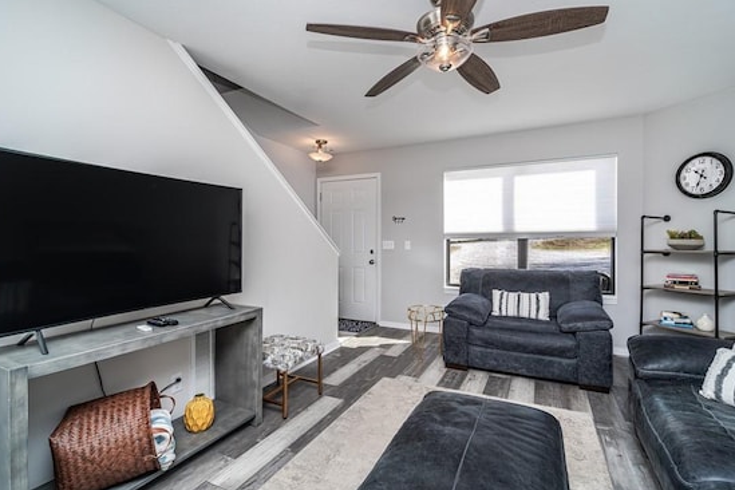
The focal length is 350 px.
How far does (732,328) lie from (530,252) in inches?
72.0

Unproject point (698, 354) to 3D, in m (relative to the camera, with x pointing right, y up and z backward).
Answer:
(1.95, -0.64, -2.05)

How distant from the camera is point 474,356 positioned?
3.35m

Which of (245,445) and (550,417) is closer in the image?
(550,417)

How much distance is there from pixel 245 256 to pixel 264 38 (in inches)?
63.9

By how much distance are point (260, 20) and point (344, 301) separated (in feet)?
13.2

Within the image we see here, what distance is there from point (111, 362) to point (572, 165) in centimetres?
459

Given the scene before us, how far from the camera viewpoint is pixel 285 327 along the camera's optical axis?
3.26 m

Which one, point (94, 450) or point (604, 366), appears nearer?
point (94, 450)

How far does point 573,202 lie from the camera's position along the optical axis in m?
3.96

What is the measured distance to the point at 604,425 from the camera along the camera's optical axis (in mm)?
2392

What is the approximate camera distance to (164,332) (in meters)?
1.80

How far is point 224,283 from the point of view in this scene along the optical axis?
7.87 ft

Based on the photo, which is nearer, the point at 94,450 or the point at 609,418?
the point at 94,450

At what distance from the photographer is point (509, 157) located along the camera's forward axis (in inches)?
167

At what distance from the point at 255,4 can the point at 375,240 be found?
357 cm

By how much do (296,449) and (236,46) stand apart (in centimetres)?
266

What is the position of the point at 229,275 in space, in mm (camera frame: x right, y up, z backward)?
(-963, -207, -2436)

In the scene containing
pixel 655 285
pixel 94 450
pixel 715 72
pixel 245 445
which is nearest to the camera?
pixel 94 450

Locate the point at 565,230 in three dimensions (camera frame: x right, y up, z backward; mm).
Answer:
(2309, 168, -3997)

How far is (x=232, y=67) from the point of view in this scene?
2655mm

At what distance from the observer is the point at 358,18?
2033 millimetres

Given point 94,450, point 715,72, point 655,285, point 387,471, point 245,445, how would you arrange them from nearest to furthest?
point 387,471 → point 94,450 → point 245,445 → point 715,72 → point 655,285
